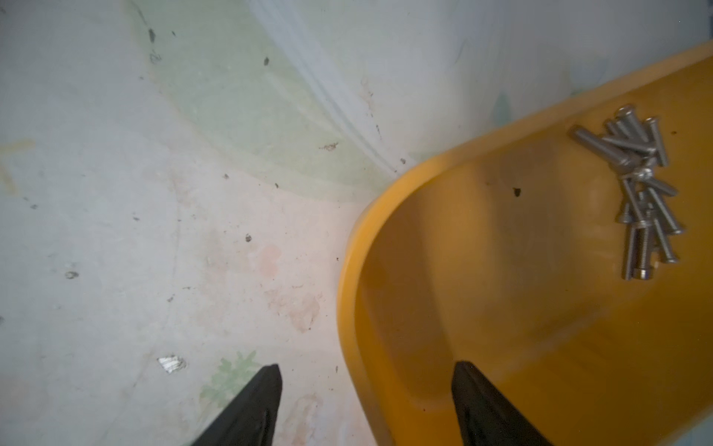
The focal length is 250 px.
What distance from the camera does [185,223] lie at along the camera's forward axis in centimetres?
12.6

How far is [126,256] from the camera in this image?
0.12 metres

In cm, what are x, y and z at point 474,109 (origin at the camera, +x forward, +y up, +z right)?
(15.1, 6.9, 6.9)

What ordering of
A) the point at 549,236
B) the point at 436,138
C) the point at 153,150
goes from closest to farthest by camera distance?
the point at 153,150, the point at 436,138, the point at 549,236

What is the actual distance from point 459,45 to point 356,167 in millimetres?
89

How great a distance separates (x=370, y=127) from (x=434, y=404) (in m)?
0.17

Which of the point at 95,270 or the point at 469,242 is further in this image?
the point at 469,242

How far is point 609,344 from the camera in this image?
0.18m

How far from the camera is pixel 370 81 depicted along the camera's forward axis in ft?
0.45

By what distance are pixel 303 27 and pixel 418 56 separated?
63mm

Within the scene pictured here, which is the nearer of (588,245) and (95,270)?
(95,270)

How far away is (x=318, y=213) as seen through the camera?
0.14 metres

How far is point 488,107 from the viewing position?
15.3 cm

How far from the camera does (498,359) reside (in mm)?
179

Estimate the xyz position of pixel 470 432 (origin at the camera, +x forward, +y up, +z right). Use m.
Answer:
(0.081, -0.061, 0.036)

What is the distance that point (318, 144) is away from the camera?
13.5 cm

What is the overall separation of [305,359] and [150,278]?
9.1cm

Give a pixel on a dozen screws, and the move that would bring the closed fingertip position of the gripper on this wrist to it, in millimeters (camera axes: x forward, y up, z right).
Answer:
(641, 185), offset (85, 82, 202)
